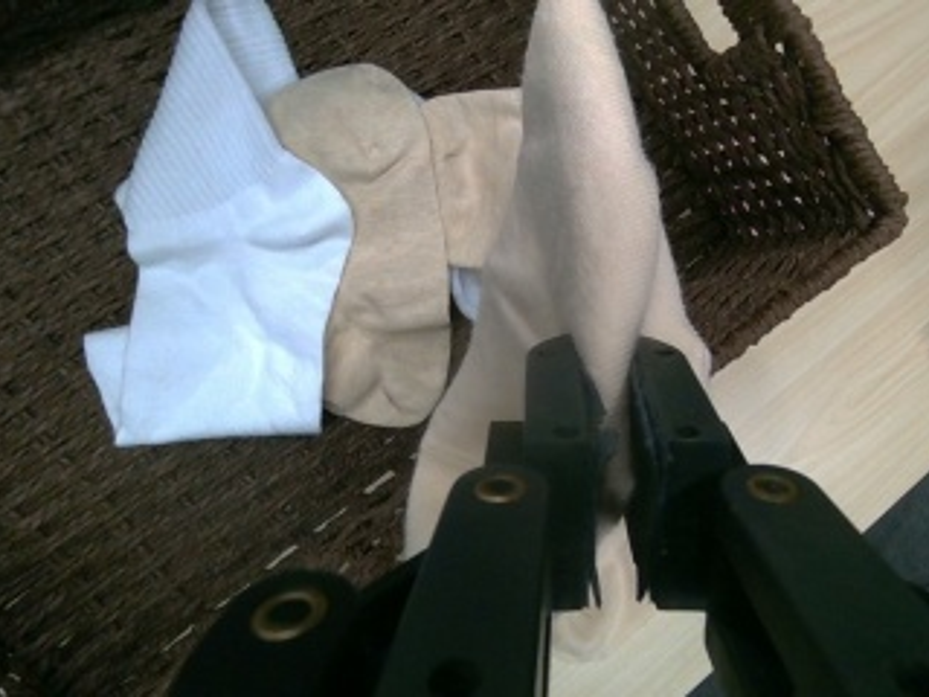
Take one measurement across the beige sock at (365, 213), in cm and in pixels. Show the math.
Real span ≈ 15.6 cm
Edges: (338, 68), (406, 424)
Span in pixels = √((406 - 338)² + (424 - 68)²) = 362 px
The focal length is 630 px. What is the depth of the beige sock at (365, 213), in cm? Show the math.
Depth = focal length × real span / span in pixels = 630 × 15.6 / 362 = 27.1 cm
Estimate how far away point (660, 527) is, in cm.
8.1
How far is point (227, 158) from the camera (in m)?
0.253
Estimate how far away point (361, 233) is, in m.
0.273
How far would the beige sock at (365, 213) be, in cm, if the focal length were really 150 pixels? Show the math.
Depth = focal length × real span / span in pixels = 150 × 15.6 / 362 = 6.5 cm
